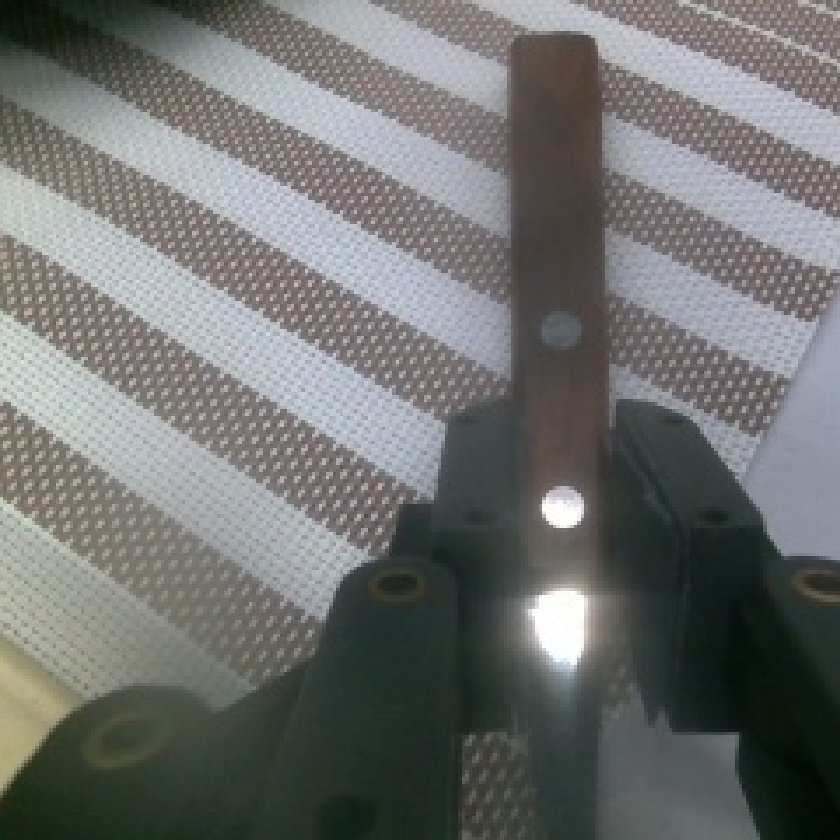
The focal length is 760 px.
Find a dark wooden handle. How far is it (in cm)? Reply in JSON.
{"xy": [561, 348], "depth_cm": 9.2}
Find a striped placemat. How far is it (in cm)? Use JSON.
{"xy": [134, 215], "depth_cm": 13.0}
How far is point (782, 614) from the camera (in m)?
0.064
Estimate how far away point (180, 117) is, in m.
0.139
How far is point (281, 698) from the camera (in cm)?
6.5
